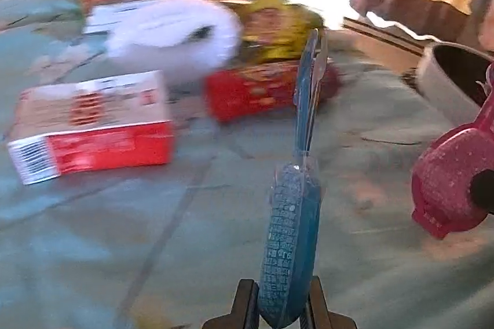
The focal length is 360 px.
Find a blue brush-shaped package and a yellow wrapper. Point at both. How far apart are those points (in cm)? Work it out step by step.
Blue brush-shaped package: pixel (292, 217), depth: about 9.4 cm
Yellow wrapper: pixel (275, 26), depth: about 23.2 cm
Difference across the image: about 12.6 cm
Depth difference = 23.2 - 9.4 = 13.8 cm
Distance = sqrt(difference across the image^2 + depth difference^2) = sqrt(12.6^2 + 13.8^2) = 18.7 cm
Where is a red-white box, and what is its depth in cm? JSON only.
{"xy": [90, 124], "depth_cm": 15.3}
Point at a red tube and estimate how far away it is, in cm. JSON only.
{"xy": [258, 90], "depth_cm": 20.7}
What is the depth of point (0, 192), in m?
0.148
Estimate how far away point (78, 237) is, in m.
0.145
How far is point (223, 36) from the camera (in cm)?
20.8
